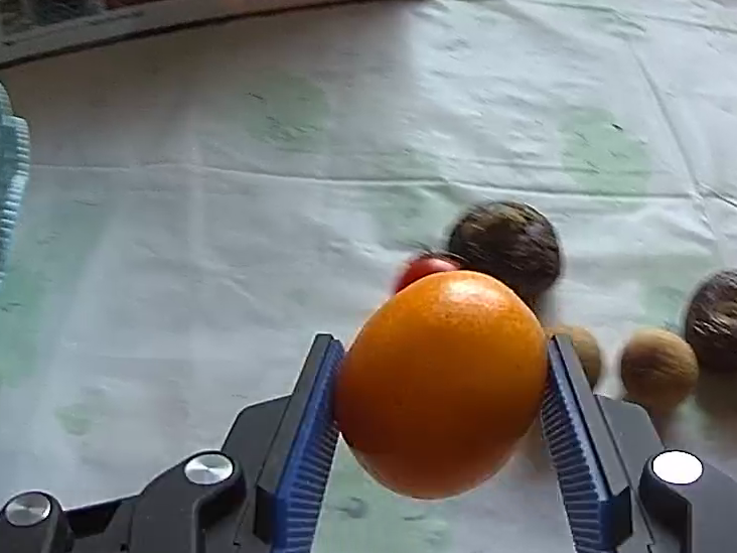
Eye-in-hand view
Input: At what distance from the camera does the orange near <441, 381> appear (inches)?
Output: Around 4 inches.
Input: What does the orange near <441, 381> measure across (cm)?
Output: That'd be about 4 centimetres.
